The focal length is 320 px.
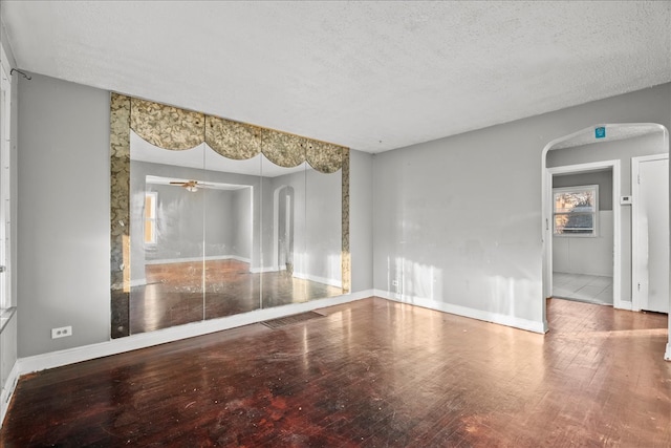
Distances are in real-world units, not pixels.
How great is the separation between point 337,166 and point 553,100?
306cm

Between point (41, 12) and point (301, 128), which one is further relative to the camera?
point (301, 128)

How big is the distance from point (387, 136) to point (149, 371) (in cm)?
409

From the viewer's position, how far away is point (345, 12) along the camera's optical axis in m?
2.03

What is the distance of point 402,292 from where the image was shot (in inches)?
214

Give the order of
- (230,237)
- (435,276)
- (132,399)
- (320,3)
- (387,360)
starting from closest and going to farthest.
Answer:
(320,3)
(132,399)
(387,360)
(230,237)
(435,276)

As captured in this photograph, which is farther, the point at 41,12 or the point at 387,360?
the point at 387,360

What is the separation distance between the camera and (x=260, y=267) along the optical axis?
442 cm

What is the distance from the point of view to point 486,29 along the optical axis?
2221 millimetres

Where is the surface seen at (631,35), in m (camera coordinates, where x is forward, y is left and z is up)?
(2.29, -2.12, 1.35)

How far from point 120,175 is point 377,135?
3.32 meters

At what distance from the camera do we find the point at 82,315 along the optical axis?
305 cm

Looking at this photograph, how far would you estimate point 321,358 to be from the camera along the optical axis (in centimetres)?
314

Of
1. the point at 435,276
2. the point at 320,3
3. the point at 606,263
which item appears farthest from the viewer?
the point at 606,263

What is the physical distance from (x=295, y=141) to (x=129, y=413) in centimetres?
374

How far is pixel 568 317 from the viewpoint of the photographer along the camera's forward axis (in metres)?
4.47

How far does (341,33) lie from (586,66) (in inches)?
85.0

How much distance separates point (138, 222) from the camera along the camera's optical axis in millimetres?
3414

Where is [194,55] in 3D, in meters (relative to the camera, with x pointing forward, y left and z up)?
(2.54, 1.12, 1.34)

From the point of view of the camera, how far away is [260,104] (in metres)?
3.54

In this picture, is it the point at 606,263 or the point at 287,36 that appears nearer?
the point at 287,36

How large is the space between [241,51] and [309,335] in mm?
3011

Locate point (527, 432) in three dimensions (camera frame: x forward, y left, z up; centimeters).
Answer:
(200, -121, -131)
